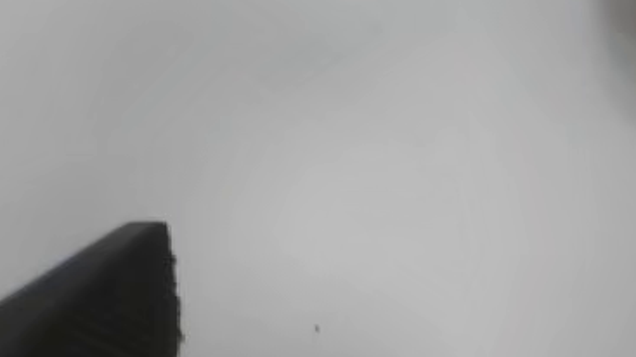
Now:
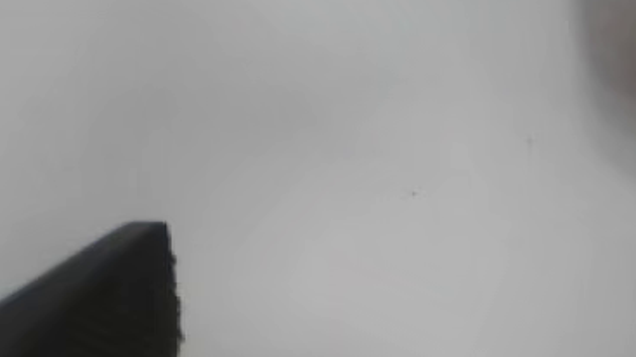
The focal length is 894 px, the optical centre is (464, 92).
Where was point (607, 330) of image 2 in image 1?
[616, 285]
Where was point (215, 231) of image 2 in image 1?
[216, 182]
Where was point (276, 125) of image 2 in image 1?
[277, 72]
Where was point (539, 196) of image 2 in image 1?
[549, 146]
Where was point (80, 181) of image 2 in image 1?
[77, 130]
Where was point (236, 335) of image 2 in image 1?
[238, 289]
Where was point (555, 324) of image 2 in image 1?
[563, 279]
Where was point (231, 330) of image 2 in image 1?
[233, 284]
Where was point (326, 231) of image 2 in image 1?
[329, 182]
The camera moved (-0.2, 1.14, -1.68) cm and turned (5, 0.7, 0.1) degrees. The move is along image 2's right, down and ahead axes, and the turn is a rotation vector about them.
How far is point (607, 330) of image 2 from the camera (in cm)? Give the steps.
Match in image 1: (616, 285)
Lens distortion: small
Corrected for the turn = (616, 285) rotated by (-5, -0.7, -0.1) degrees = (609, 368)
Parallax in y = 368 - 330 = 38 px
Pixels from centre = 368 - 92 = 276 px
Depth = (focal length · move down - pixels from centre · move ahead) / parallax = (894 · 1.14 - 276 · (-1.68)) / 38 = (1019.16 - (-463.68)) / 38 = 1482.84 / 38 = 39.0 cm
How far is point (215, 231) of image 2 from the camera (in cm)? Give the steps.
Match in image 1: (216, 182)
Lens distortion: small
Corrected for the turn = (216, 182) rotated by (-5, -0.7, -0.1) degrees = (201, 263)
Parallax in y = 263 - 231 = 32 px
Pixels from centre = 263 - 92 = 171 px
Depth = (focal length · move down - pixels from centre · move ahead) / parallax = (894 · 1.14 - 171 · (-1.68)) / 32 = (1019.16 - (-287.28)) / 32 = 1306.44 / 32 = 40.8 cm
